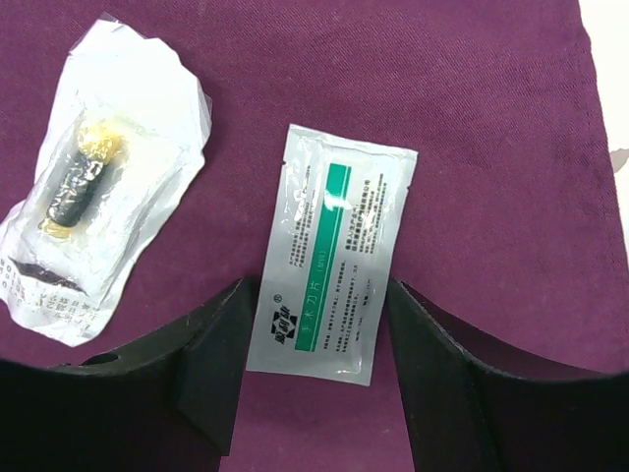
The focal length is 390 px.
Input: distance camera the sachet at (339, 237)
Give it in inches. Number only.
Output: 5.7
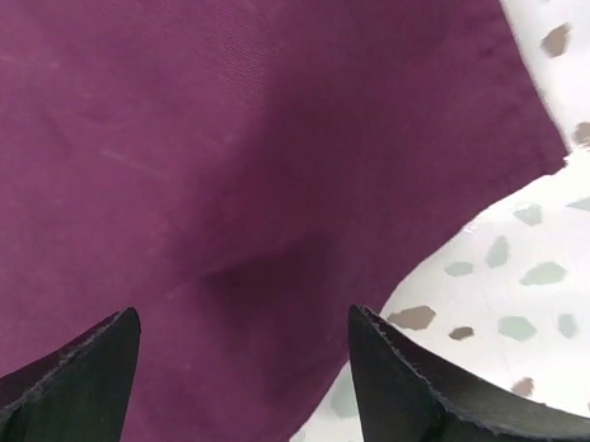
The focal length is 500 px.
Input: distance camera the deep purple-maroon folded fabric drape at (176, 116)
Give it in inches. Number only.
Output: 7.0
